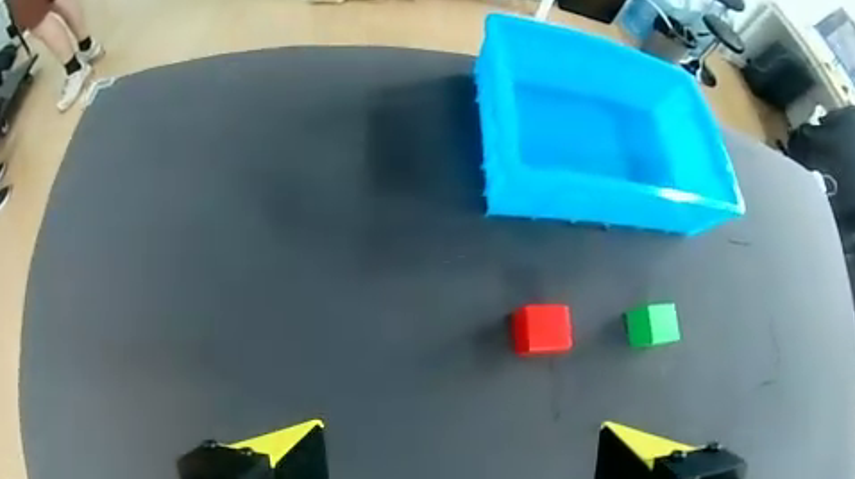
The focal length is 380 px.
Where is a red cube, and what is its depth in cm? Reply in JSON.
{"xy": [542, 327], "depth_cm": 23.7}
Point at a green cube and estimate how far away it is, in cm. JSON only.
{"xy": [650, 324], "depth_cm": 25.3}
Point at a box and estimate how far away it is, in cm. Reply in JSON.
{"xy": [594, 133], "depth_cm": 32.0}
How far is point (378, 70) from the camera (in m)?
0.299
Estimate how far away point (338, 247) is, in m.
0.251
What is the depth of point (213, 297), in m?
0.223
